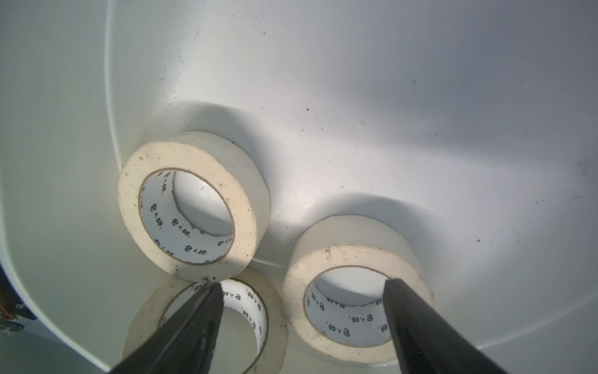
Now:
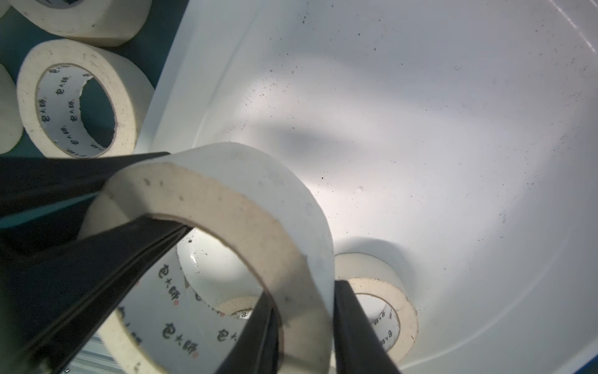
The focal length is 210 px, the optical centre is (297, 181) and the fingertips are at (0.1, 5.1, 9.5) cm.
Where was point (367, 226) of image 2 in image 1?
[369, 179]
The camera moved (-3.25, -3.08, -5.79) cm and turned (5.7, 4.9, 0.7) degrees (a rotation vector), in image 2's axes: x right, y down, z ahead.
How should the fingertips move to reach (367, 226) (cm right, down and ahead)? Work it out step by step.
Same point in image 1: (369, 179)
Lens distortion: small, but non-square pixels can throw off triangulation
Estimated depth ≈ 22.7 cm
Right of the camera ≈ 7.5 cm
Down from the camera ≈ 4.6 cm
Offset = (right, down, depth) − fingertips = (7.5, 4.6, 22.7) − (0.1, 5.1, 9.5) = (7.4, -0.5, 13.2) cm
Is that point where the fingertips would close? no
